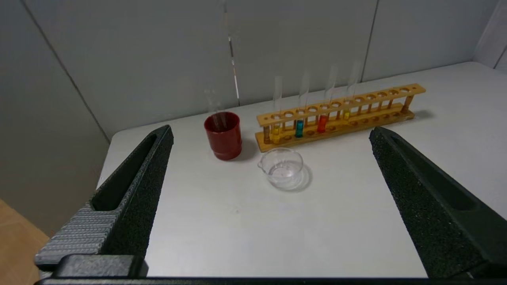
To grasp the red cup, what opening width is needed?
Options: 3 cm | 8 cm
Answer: 8 cm
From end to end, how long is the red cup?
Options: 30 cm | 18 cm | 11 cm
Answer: 11 cm
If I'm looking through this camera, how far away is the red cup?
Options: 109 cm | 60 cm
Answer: 60 cm
